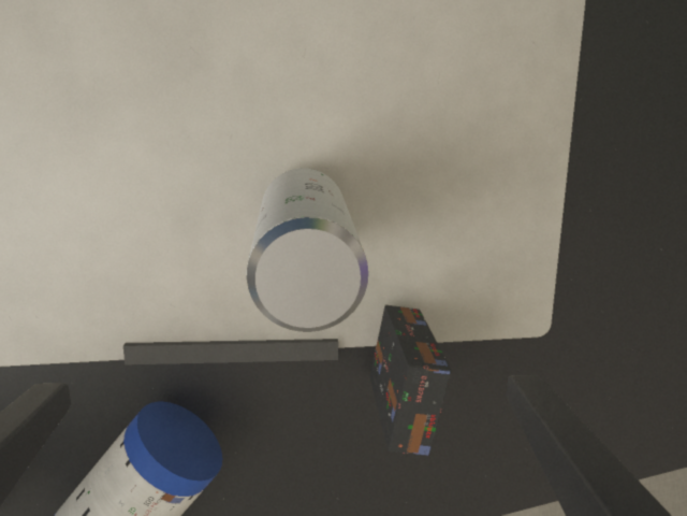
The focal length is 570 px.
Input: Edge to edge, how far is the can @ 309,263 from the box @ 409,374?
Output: 62 millimeters
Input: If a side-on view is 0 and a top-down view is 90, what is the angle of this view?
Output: 71 deg
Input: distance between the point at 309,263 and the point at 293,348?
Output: 167 millimeters
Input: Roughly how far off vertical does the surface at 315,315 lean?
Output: 90 deg
